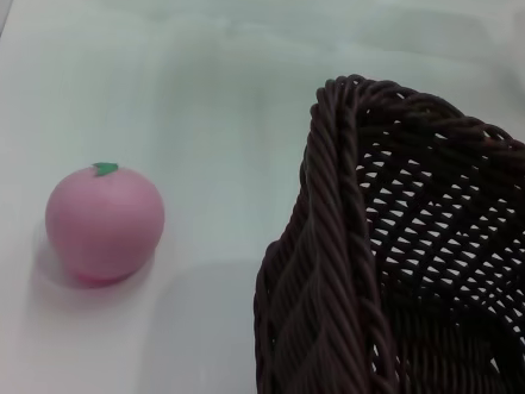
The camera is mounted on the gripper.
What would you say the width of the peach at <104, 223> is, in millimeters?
It's about 65 millimeters across.
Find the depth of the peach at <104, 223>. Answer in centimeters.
It's about 36.4 centimeters away.
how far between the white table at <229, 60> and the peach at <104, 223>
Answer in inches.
They're about 9.3 inches apart.
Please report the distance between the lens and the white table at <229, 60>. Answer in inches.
Estimated at 22.2 inches.
